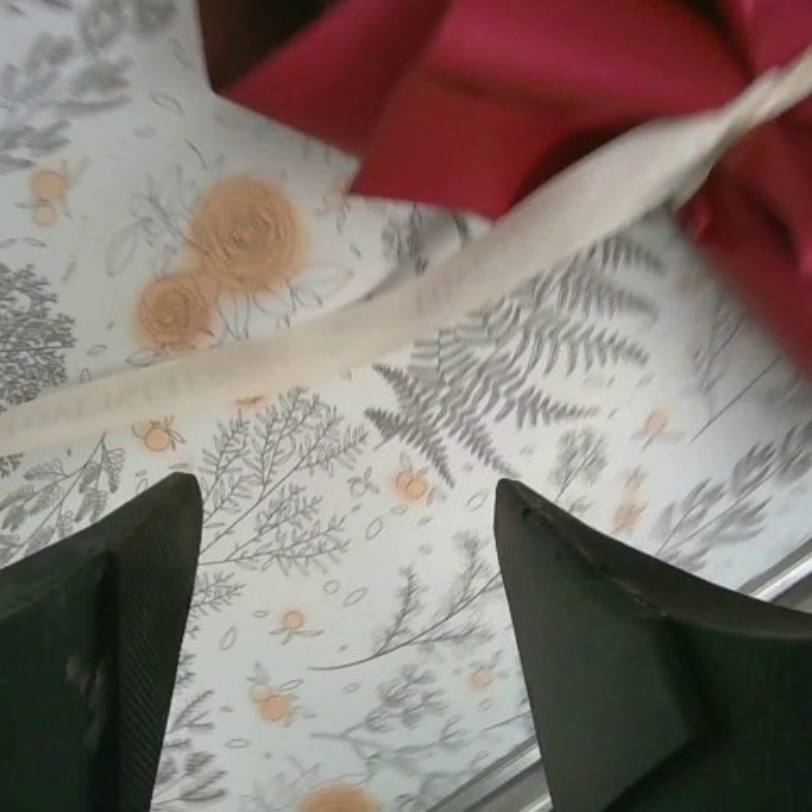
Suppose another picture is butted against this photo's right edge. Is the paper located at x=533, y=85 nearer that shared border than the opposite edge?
yes
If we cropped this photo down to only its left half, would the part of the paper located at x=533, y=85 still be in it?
no
